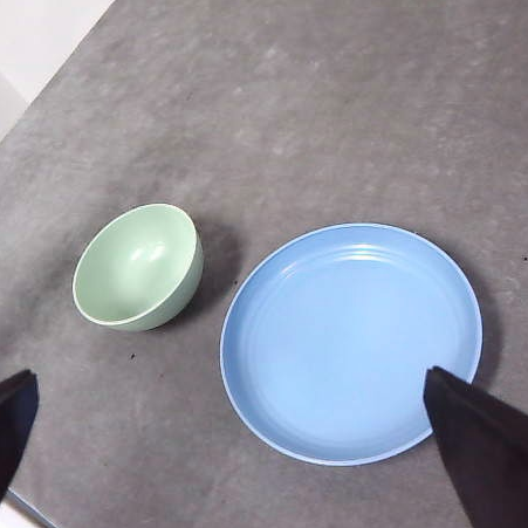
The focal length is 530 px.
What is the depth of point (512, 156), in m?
0.454
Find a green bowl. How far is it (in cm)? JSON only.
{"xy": [139, 271], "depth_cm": 54.8}
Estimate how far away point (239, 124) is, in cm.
62.7
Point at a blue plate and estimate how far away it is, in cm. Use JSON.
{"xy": [336, 324], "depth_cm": 42.8}
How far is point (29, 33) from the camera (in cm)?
119.2
